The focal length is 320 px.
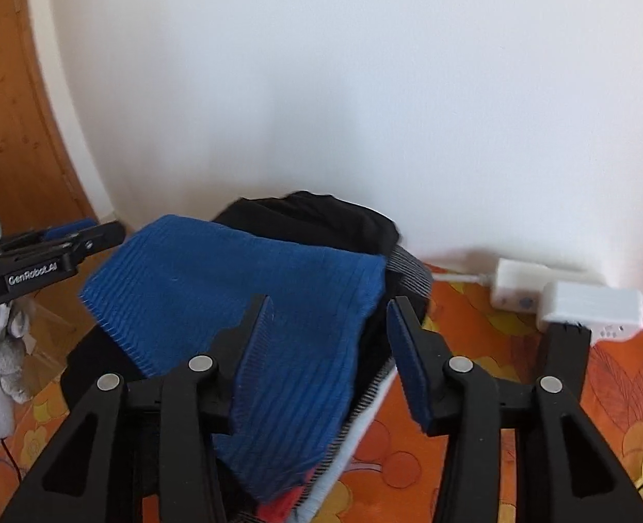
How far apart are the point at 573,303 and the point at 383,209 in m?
0.208

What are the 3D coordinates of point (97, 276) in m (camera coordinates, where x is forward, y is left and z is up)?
(0.209, 0.179, -0.018)

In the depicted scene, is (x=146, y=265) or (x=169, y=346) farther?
(x=146, y=265)

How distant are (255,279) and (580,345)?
23.7 cm

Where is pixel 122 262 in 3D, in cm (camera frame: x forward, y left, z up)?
(21.9, 15.9, -0.6)

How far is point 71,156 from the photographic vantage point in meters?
1.066

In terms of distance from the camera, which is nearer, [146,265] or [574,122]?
[574,122]

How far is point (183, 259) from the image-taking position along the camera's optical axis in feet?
0.737

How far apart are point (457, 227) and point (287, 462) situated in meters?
0.245

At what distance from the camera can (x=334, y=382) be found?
0.465 ft

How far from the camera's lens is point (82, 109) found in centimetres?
86.8

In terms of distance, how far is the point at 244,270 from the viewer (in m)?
0.208

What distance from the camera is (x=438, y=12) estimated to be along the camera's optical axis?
16.6cm

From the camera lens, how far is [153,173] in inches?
26.64

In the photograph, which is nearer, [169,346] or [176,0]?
[169,346]

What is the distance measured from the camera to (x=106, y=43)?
1.556 ft

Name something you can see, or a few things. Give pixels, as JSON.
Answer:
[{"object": "orange flowered cover", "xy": [621, 404]}]

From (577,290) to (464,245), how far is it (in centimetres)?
12.5
